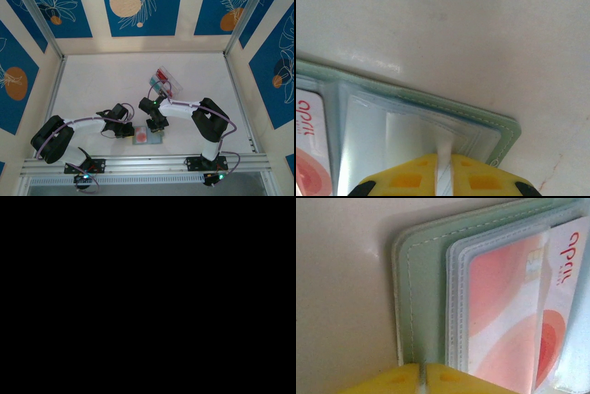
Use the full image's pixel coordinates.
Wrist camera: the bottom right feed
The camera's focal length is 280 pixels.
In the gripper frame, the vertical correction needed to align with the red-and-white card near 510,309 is 2.0 cm up.
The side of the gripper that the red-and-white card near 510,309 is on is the right.
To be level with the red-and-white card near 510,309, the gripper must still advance 1.0 cm.
